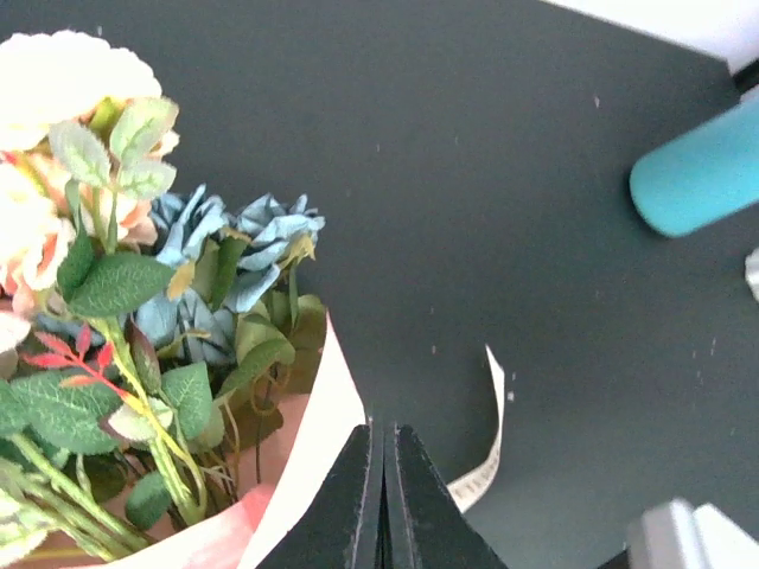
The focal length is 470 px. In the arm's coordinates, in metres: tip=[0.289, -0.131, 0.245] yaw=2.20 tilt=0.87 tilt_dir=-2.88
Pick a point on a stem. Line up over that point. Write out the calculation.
Stem: pixel (138, 542)
Where the gripper would land: (246, 452)
Gap right in the picture ≈ -0.053 m
Gap up in the picture ≈ -0.041 m
Picture right, in the arm's axes = (cos(yaw), sin(yaw)) = (cos(2.20), sin(2.20)) = (-0.589, 0.808)
Picture up, in the arm's axes = (-sin(yaw), cos(yaw)) = (-0.808, -0.589)
Move = gap right × picture right + gap up × picture up = -0.053 × (-0.589, 0.808) + (-0.041) × (-0.808, -0.589) = (0.064, -0.019) m
New position = tip + move = (0.289, -0.131) + (0.064, -0.019) = (0.353, -0.150) m
Distance to move = √(0.064² + (-0.019)²) = 0.067 m
Lined up before moving (within 0.02 m)? 0.067 ≥ 0.02, so no
